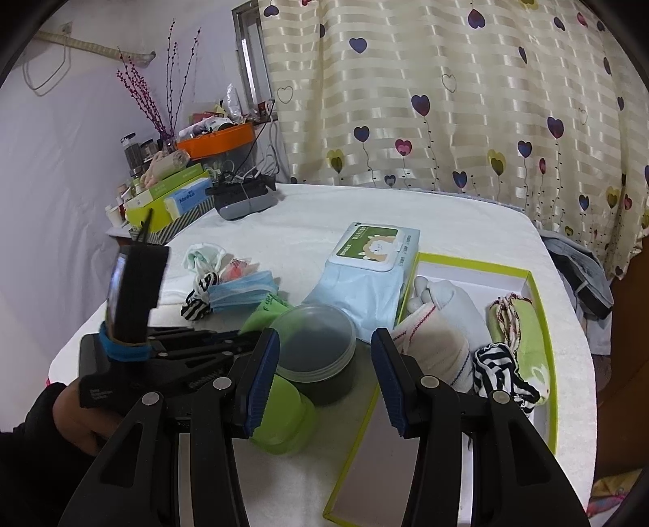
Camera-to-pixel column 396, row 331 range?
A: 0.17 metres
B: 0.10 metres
A
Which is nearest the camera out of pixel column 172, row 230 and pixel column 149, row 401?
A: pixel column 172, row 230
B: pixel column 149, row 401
B
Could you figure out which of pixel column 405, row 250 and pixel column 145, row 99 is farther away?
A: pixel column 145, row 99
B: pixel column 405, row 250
A
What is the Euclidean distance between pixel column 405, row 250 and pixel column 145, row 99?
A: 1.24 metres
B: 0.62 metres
A
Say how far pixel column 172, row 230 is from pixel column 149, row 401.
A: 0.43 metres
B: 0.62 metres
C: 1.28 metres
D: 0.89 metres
B
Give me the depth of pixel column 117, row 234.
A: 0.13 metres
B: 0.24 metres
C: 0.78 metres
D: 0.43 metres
C
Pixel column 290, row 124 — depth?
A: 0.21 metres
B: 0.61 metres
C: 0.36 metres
B
